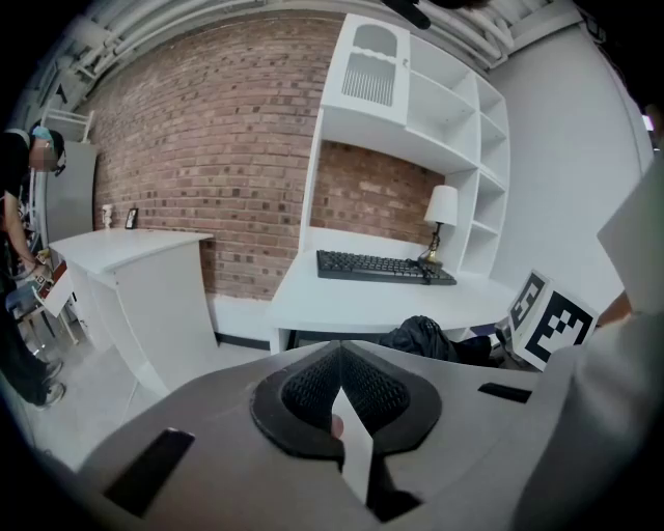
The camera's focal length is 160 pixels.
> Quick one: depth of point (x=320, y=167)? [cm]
70.5 cm.
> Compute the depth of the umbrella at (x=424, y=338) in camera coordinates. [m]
0.151 m.
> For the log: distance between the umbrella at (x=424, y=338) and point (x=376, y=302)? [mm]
122 mm.
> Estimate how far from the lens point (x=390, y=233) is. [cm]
85.0 cm.
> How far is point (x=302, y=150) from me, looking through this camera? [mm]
670 mm.
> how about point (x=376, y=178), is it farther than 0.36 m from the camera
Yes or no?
Yes.
